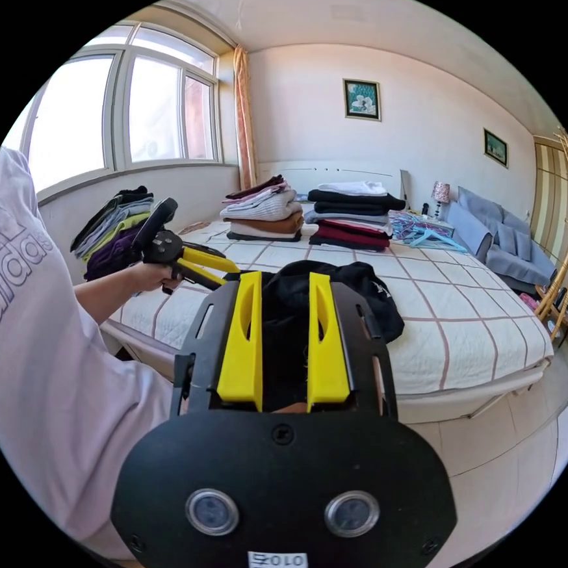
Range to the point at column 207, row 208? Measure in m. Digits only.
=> 1.51
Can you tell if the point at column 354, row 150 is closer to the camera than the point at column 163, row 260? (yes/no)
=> no
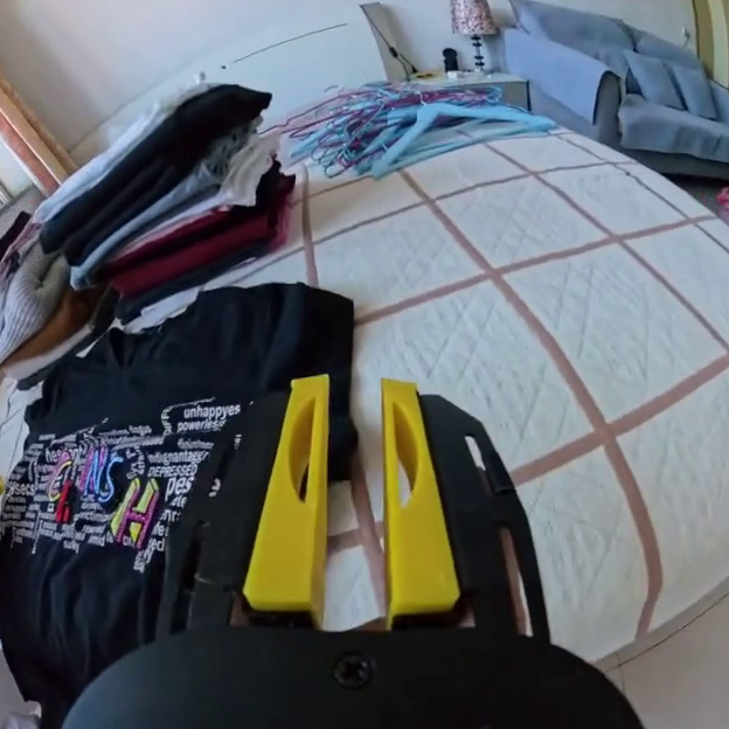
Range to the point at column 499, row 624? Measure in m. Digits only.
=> 0.05
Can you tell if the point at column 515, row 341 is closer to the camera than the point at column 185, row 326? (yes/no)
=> yes
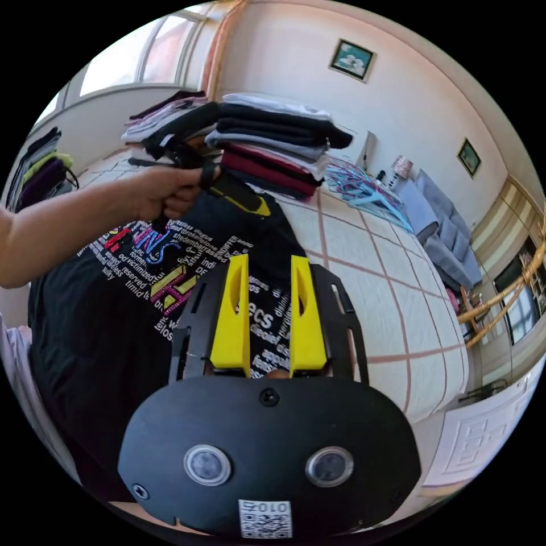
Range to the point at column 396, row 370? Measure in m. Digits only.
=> 0.19
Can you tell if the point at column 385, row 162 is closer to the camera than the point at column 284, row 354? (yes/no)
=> no
